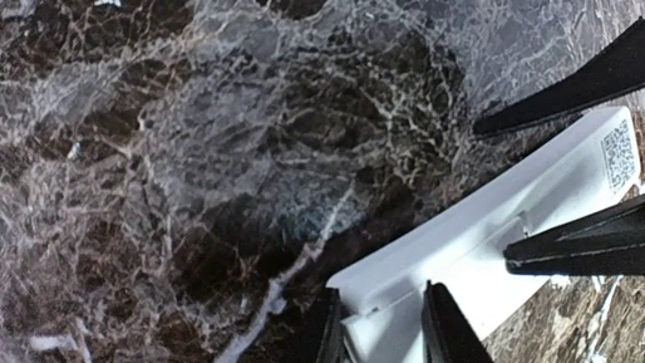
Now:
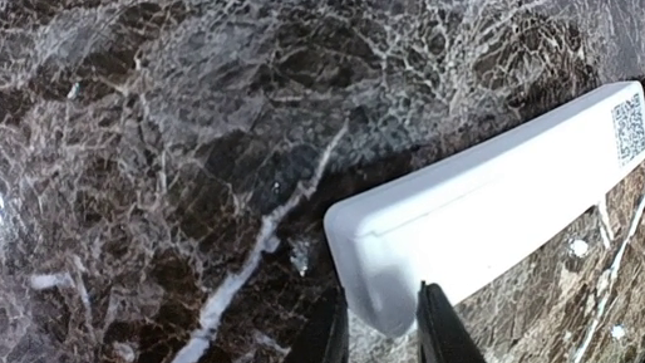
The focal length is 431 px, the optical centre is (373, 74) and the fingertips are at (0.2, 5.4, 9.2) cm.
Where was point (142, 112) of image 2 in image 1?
[146, 175]
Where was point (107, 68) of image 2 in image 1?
[109, 128]
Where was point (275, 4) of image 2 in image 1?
[282, 63]
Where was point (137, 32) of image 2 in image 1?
[141, 90]
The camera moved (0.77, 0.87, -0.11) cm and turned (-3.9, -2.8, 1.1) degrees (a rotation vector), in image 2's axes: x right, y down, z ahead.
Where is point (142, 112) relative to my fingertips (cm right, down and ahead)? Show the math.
Match in image 1: (146, 175)
Lens distortion: large, but it has little effect on this depth
With the camera's turn undone = (146, 175) rotated by (3.9, 2.8, -1.1) degrees = (177, 146)
Shift in x = 177 - 142 = 35 px
Pixels from centre = 177 - 373 = -196 px
Depth = (focal length * move right - pixels from centre * move ahead) / shift = (431 * 0.77 - (-196) * (-0.11)) / 35 = (331.87 - 21.56) / 35 = 310.31 / 35 = 8.9 cm
Right of the camera ~ -5.3 cm
Down from the camera ~ 0.9 cm
From the fingertips = (right, down, depth) - fingertips = (-5.3, 0.9, 8.9) - (0.2, 5.4, 9.2) = (-5.5, -4.5, -0.3) cm
Between the fingers? no
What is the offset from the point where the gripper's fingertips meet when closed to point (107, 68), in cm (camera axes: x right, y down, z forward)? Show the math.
Match in image 1: (109, 128)
Lens distortion: too large to triangulate
Depth ~ 8.7 cm
Right of the camera ~ -6.2 cm
Down from the camera ~ -0.1 cm
From the fingertips = (right, down, depth) - fingertips = (-6.2, -0.1, 8.7) - (0.2, 5.4, 9.2) = (-6.4, -5.5, -0.5) cm
Between the fingers? no
